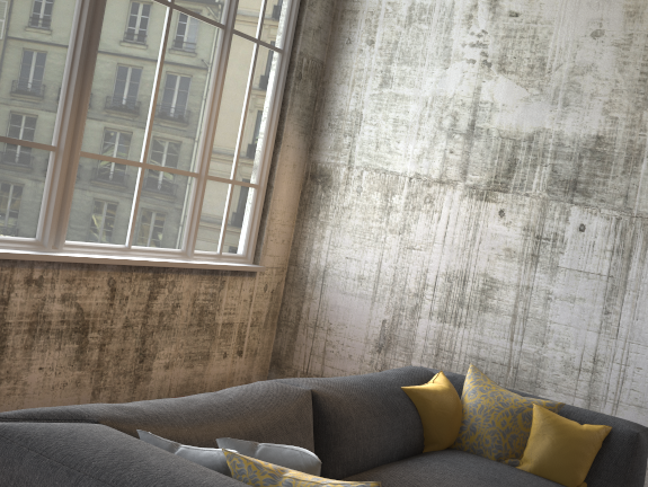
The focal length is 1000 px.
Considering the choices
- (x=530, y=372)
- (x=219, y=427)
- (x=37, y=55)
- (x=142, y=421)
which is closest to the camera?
(x=142, y=421)

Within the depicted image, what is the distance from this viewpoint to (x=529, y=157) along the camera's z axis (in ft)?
23.4

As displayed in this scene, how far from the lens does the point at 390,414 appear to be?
4172 millimetres

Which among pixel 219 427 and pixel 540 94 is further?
pixel 540 94

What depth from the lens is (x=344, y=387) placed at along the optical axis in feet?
13.4

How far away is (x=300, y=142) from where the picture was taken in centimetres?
791

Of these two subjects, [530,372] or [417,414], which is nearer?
[417,414]

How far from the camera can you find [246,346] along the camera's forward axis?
25.5 feet

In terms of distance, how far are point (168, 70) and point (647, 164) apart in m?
3.26

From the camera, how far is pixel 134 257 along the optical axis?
6480 mm

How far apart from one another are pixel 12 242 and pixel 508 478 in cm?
312

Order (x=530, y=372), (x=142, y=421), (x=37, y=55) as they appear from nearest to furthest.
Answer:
(x=142, y=421), (x=37, y=55), (x=530, y=372)

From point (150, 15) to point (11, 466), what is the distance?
4.20 m

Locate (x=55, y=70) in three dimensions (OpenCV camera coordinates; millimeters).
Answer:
(-1512, -976, 5700)

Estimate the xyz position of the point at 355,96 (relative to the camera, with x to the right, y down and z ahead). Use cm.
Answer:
(25, -116, 785)

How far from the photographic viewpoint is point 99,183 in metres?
6.17

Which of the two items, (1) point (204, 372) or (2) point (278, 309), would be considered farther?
(2) point (278, 309)

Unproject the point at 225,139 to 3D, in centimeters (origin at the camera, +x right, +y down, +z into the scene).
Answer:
(-70, -75, 719)

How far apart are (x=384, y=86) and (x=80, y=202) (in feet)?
8.98

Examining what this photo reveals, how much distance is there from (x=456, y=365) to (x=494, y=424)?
2.96m

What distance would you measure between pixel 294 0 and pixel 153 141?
181 centimetres

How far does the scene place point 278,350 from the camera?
8.08 meters

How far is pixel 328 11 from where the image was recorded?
7924 millimetres
